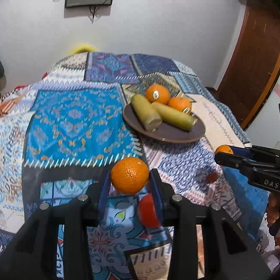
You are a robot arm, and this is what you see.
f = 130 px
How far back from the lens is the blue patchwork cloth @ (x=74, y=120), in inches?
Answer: 9.7 in.
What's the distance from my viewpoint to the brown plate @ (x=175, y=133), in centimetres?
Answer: 27.4 cm.
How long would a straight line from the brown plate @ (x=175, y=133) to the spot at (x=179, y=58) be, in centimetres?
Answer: 152.3 cm.
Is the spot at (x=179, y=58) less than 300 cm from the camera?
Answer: Yes.
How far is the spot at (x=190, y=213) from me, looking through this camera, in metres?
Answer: 0.063 m.
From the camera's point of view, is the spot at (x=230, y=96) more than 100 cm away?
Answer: Yes.
